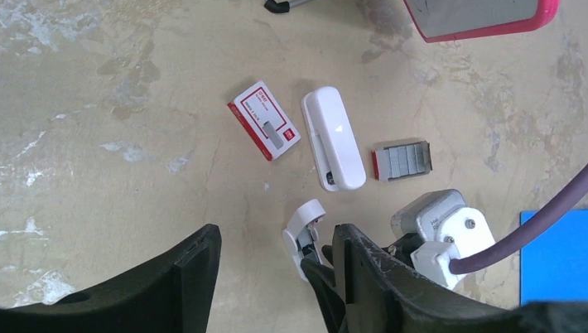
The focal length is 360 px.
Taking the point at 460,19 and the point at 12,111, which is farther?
the point at 12,111

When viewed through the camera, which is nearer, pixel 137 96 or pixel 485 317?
pixel 485 317

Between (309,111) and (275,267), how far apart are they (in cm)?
16.0

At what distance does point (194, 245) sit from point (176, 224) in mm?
218

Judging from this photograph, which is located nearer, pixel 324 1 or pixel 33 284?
pixel 33 284

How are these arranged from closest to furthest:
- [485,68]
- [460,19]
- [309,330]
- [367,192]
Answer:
1. [460,19]
2. [309,330]
3. [367,192]
4. [485,68]

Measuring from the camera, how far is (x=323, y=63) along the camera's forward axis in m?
0.386

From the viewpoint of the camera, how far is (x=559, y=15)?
581mm

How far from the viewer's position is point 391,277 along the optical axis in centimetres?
8.9

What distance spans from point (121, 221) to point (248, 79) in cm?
17.3

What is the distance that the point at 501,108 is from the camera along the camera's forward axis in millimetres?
511

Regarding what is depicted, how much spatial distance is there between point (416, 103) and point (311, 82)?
0.488 ft

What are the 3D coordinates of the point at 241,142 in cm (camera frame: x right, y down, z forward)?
(-5.1, -2.3, 34.5)

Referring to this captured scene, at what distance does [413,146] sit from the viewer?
1.406ft

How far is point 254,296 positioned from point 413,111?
28.5 centimetres

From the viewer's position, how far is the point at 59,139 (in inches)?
11.13

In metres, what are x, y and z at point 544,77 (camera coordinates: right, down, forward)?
(0.401, -0.142, 0.559)

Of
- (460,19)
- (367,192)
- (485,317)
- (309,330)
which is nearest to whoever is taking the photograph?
(485,317)

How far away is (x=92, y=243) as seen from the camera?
0.290 m

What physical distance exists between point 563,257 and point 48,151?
0.698 meters

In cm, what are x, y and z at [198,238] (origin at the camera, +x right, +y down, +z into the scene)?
(-3.3, 2.5, 12.2)

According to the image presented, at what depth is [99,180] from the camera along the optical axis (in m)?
0.294

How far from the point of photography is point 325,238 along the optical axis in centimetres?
38.1
